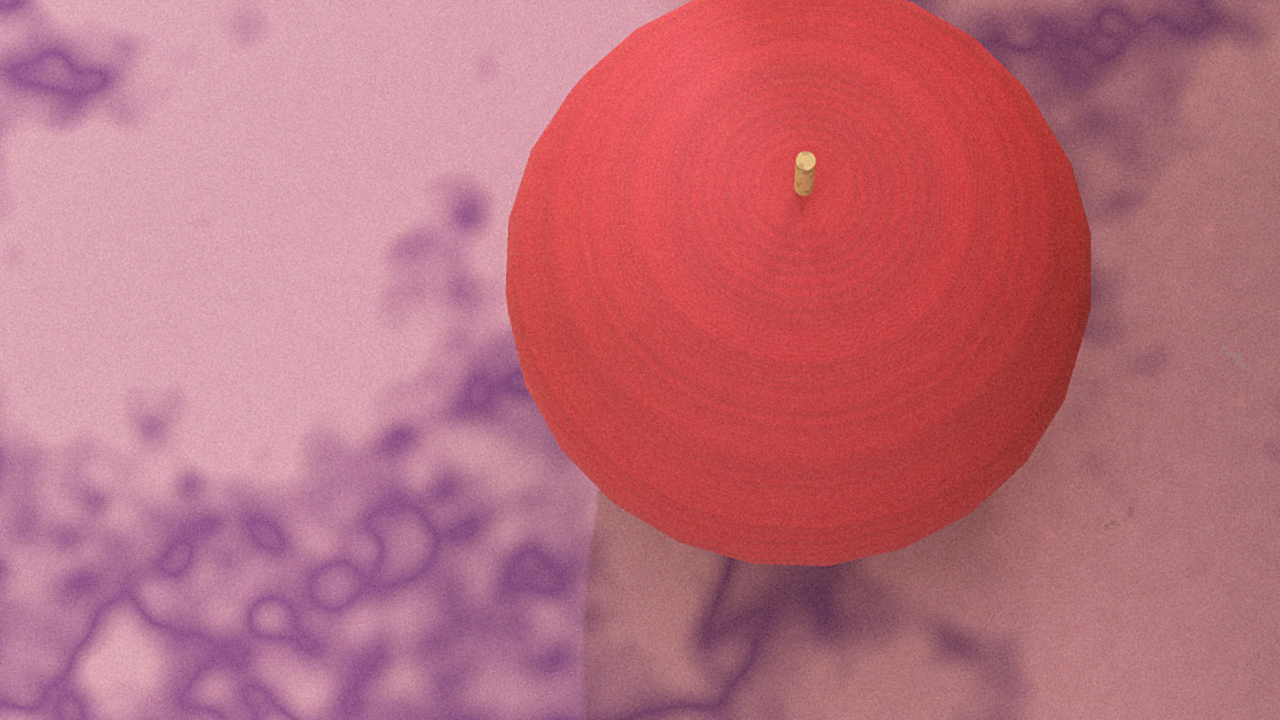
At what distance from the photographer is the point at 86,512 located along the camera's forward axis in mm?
668

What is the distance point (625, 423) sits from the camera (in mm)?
614

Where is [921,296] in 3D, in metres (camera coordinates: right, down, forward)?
(0.036, -0.008, 0.603)

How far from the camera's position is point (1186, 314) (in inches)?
26.58

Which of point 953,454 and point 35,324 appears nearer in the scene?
point 953,454

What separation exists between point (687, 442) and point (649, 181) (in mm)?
34

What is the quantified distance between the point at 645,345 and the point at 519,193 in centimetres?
3.8

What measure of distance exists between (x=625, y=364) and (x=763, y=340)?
0.02 metres

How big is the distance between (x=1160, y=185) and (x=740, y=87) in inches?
3.75

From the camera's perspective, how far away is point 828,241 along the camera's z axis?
0.60 m

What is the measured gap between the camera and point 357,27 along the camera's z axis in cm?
69.0

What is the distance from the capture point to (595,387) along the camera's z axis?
615 millimetres

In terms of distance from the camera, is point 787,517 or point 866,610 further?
point 866,610

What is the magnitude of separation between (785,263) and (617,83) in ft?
0.12

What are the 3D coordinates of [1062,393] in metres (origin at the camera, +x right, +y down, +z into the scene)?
(0.057, 0.005, 0.630)

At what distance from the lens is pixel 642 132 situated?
0.61m

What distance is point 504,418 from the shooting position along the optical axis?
672mm

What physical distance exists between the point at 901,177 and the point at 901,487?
0.04 metres

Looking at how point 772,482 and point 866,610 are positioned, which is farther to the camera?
point 866,610

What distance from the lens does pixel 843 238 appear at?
602 mm

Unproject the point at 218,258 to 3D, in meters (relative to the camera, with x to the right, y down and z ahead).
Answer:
(-0.061, -0.015, 0.679)
